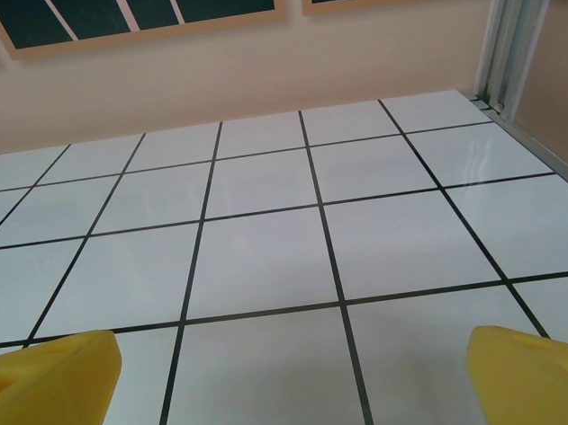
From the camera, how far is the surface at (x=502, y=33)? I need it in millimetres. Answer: About 409 millimeters.
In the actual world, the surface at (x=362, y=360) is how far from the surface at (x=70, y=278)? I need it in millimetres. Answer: About 216 millimeters.
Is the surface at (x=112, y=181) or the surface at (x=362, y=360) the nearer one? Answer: The surface at (x=362, y=360).
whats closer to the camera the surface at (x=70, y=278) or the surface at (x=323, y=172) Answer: The surface at (x=70, y=278).
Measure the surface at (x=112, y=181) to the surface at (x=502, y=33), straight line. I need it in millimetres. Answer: About 466 millimeters.
